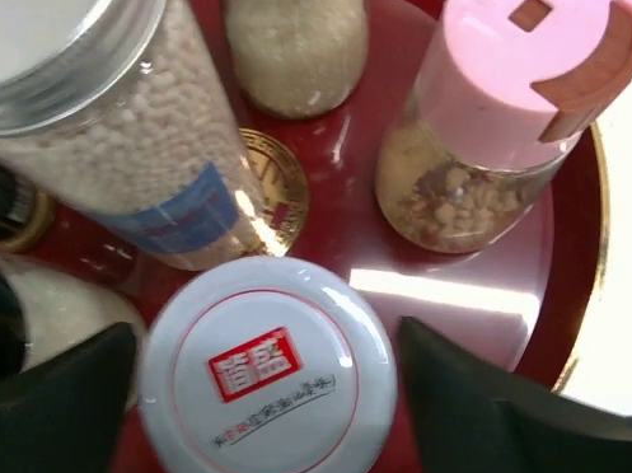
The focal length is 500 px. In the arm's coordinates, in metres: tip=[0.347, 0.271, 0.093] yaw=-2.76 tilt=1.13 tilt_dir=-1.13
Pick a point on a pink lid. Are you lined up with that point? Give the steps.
Pink lid: at (541, 38)
Spot straight below the gripper: (265, 331)
Offset right in the image ≈ 0.072 m
Offset up in the image ≈ 0.061 m
Image right, in the arm's axes = (cos(yaw), sin(yaw)) = (cos(-2.76), sin(-2.76)) = (-0.928, -0.372)
Image up, in the arm's axes = (-sin(yaw), cos(yaw)) = (0.372, -0.928)
Move = offset right × image right + offset up × image up = 0.072 × (-0.928, -0.372) + 0.061 × (0.372, -0.928) = (-0.044, -0.083) m
Goal = tip + move = (0.347, 0.271) + (-0.044, -0.083) = (0.303, 0.188) m
Distance to move = √((-0.044)² + (-0.083)²) = 0.094 m
Lined up (within 0.02 m)? 0.094 ≥ 0.02, so no
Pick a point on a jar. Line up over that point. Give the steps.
Jar: at (295, 13)
Spot straight below the gripper: (265, 331)
Offset right in the image ≈ 0.011 m
Offset up in the image ≈ 0.109 m
Image right, in the arm's axes = (cos(yaw), sin(yaw)) = (cos(-2.76), sin(-2.76)) = (-0.928, -0.372)
Image up, in the arm's axes = (-sin(yaw), cos(yaw)) = (0.372, -0.928)
Move = offset right × image right + offset up × image up = 0.011 × (-0.928, -0.372) + 0.109 × (0.372, -0.928) = (0.030, -0.105) m
Goal = tip + move = (0.347, 0.271) + (0.030, -0.105) = (0.377, 0.166) m
Distance to move = √(0.030² + (-0.105)²) = 0.109 m
Lined up before moving (within 0.02 m)? 0.109 ≥ 0.02, so no
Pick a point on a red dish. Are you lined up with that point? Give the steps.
Red dish: at (513, 300)
Spot straight below the gripper: (265, 331)
Offset right in the image ≈ 0.092 m
Offset up in the image ≈ 0.018 m
Image right, in the arm's axes = (cos(yaw), sin(yaw)) = (cos(-2.76), sin(-2.76)) = (-0.928, -0.372)
Image up, in the arm's axes = (-sin(yaw), cos(yaw)) = (0.372, -0.928)
Move = offset right × image right + offset up × image up = 0.092 × (-0.928, -0.372) + 0.018 × (0.372, -0.928) = (-0.079, -0.051) m
Goal = tip + move = (0.347, 0.271) + (-0.079, -0.051) = (0.268, 0.220) m
Distance to move = √((-0.079)² + (-0.051)²) = 0.094 m
Lined up (within 0.02 m)? 0.094 ≥ 0.02, so no
